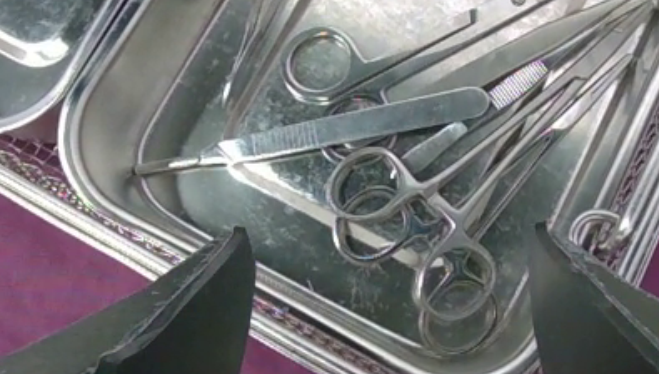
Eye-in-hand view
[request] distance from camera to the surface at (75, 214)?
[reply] 0.201 m
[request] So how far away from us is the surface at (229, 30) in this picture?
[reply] 0.273 m
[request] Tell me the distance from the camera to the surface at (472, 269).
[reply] 0.244 m
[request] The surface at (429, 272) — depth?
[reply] 0.243 m
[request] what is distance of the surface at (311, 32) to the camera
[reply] 0.266 m
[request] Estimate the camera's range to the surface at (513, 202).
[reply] 0.250 m
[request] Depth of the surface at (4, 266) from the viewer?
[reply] 0.266 m
